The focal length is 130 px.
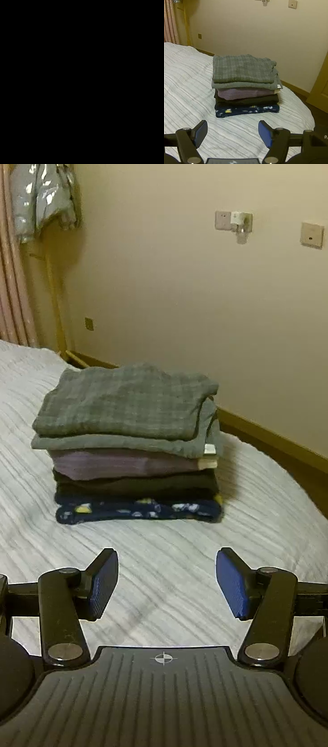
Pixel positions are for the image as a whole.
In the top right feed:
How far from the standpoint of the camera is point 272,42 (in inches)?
60.09

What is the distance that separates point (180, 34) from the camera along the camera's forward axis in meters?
1.879

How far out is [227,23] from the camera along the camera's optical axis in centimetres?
168.5

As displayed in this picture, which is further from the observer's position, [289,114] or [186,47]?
[186,47]

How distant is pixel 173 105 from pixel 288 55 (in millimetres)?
1347

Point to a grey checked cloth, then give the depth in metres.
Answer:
(242, 69), 0.578 metres

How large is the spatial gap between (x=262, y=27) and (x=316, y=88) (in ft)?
3.110

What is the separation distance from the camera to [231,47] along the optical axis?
1.889 m

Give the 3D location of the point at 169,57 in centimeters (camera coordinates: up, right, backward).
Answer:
(21.0, -61.7, -93.2)

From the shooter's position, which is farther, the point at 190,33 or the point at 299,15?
the point at 190,33

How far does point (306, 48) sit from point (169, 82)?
4.485 ft

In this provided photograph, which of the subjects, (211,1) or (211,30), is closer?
(211,1)

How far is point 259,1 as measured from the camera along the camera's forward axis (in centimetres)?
130.4

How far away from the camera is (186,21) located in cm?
179.1

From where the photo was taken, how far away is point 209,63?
87.2cm

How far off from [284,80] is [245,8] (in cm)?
106.1

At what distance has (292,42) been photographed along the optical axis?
1386 mm

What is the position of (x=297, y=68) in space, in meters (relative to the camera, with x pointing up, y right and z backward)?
(0.174, 0.640, -1.524)
